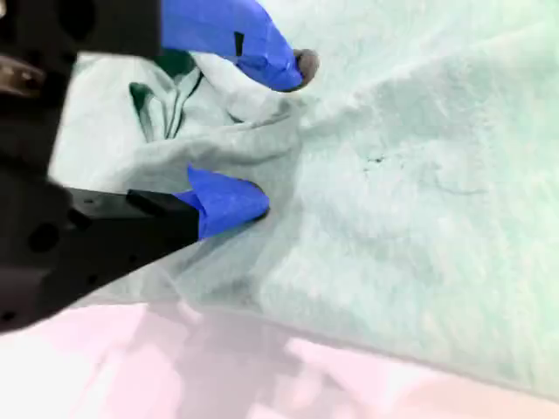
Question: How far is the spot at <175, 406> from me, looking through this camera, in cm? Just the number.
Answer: 16.1

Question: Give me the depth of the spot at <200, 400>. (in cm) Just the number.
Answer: 15.6

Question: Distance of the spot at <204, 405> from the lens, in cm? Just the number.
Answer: 15.5

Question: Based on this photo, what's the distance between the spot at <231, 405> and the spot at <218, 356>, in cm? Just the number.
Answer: 2.0

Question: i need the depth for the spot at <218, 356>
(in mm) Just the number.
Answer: 157

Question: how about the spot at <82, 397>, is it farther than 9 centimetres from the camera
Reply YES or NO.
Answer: YES

